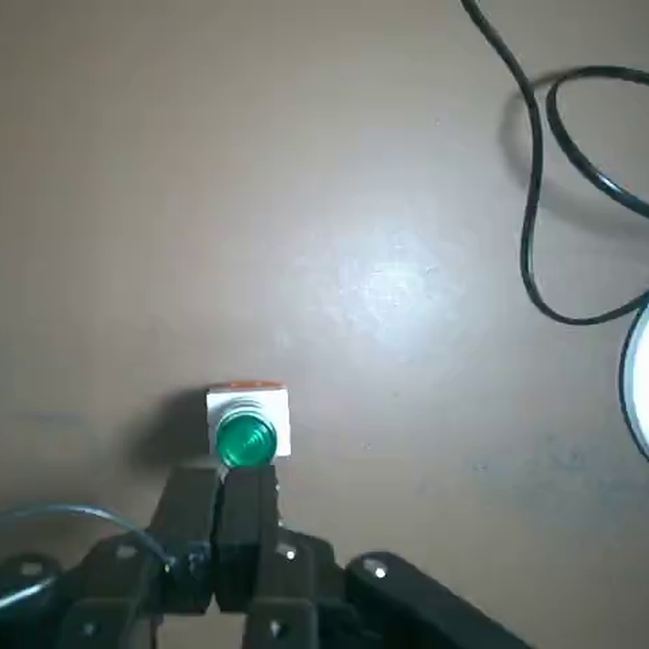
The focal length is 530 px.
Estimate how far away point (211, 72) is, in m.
0.271
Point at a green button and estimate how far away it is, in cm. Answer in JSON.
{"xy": [246, 437], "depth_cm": 20.4}
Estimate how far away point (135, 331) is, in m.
0.279
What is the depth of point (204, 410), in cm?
28.2
